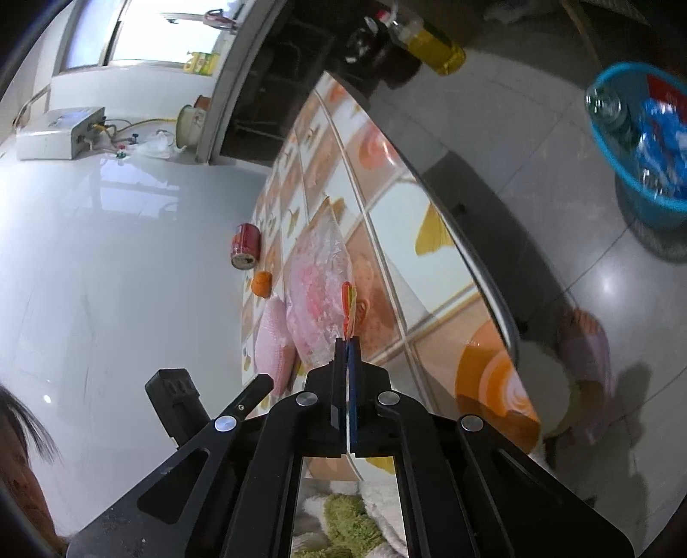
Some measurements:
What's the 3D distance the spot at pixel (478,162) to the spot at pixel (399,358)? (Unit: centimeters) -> 69.3 cm
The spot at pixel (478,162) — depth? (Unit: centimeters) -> 61.3 cm
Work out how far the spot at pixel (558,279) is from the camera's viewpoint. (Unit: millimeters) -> 414 mm
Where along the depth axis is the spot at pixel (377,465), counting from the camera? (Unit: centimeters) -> 14.2 cm
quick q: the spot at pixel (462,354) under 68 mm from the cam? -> No
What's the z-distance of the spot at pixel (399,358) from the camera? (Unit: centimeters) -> 12.9 cm
